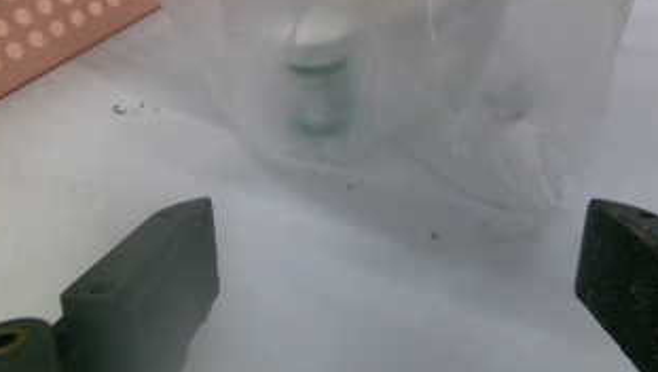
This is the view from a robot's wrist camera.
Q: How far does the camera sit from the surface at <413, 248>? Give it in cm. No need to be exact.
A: 18 centimeters.
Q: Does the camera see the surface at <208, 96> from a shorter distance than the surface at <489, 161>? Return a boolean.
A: False
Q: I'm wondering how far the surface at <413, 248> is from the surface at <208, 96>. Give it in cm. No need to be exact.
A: 16 centimeters.
